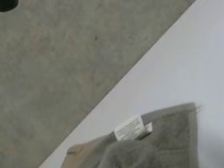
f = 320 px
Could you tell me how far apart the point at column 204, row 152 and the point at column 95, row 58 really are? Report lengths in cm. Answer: Approximately 40.7 cm.
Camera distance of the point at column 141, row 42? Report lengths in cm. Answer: Approximately 69.7 cm.
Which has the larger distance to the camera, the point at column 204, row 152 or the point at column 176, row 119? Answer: The point at column 176, row 119.
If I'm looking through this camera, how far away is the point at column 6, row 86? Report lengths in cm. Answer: Approximately 65.8 cm.
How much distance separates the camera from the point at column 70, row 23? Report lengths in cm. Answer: Approximately 65.9 cm.
